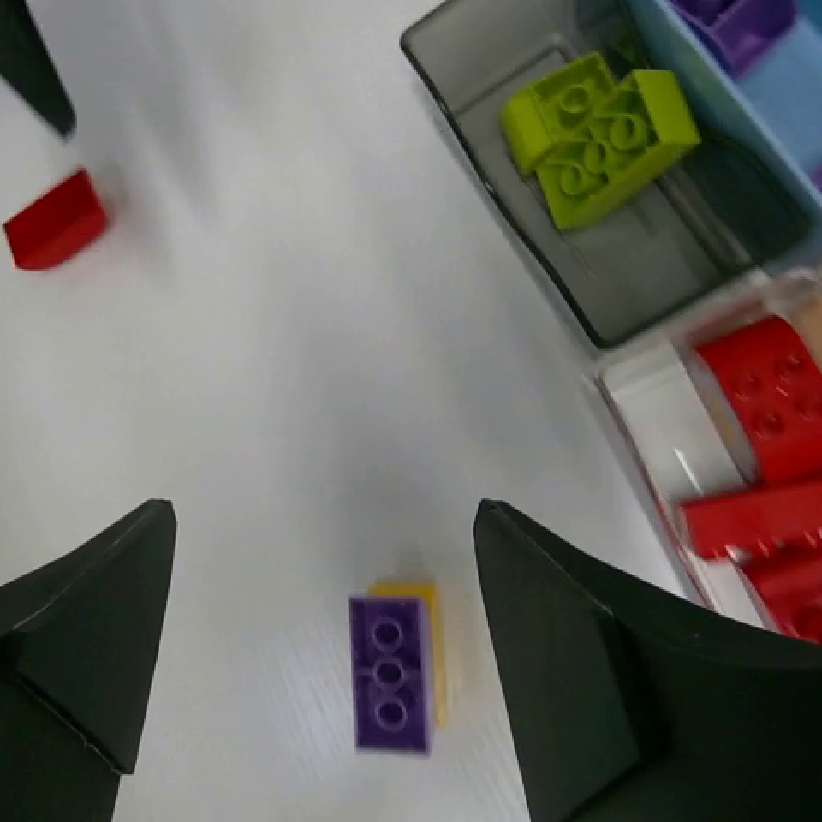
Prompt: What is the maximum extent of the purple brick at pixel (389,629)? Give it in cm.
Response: 6.1cm

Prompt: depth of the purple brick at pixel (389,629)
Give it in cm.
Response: 28.5cm

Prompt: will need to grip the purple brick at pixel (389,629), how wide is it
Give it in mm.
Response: 34mm

